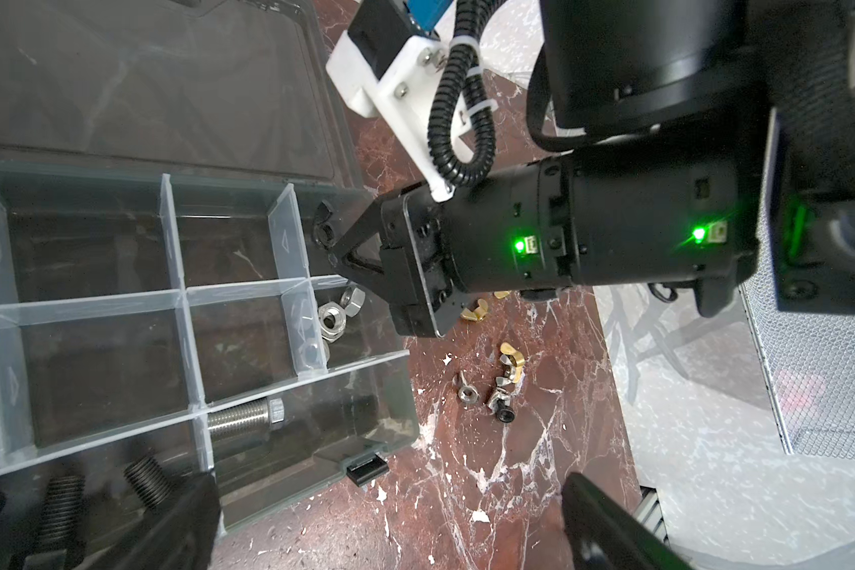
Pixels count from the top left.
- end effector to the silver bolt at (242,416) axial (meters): 0.111
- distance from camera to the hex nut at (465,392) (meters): 0.377
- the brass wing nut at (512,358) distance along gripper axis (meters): 0.289
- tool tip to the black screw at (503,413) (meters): 0.346
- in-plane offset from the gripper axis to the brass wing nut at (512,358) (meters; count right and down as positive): [0.154, 0.165]
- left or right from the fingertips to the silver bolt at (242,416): left
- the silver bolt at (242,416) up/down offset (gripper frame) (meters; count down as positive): 0.079
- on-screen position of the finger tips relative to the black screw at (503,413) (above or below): below
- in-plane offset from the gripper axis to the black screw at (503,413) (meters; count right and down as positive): [0.134, 0.207]
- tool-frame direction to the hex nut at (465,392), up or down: down
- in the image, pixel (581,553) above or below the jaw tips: below
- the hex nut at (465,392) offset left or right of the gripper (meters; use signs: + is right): 0.083
